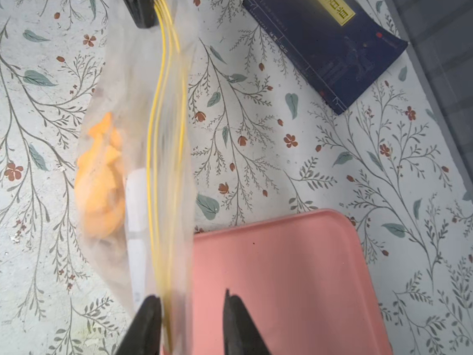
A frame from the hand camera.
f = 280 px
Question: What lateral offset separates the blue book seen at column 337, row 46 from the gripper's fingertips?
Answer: Right: 17.7 cm

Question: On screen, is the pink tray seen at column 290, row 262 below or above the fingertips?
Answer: Above

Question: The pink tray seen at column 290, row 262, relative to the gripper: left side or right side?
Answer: Right

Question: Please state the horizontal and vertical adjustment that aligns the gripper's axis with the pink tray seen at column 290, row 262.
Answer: Right: 9.3 cm, down: 13.1 cm

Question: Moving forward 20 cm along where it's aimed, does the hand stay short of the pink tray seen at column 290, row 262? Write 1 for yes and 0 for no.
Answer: 0

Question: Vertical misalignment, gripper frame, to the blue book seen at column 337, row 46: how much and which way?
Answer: Up: 4.1 cm

